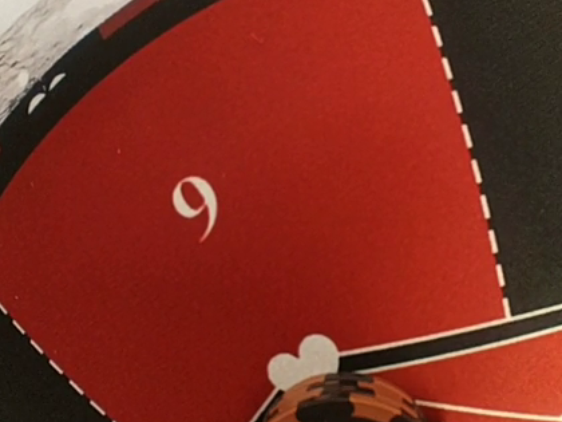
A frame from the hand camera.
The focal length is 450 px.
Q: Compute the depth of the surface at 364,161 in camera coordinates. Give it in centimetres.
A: 9.1 centimetres
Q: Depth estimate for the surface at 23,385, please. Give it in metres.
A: 0.108 metres
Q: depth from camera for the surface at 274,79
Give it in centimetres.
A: 9.4 centimetres
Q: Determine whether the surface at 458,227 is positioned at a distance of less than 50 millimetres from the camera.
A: no
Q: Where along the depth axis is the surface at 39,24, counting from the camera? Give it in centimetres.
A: 10.7 centimetres
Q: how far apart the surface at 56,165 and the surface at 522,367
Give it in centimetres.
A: 12.0 centimetres
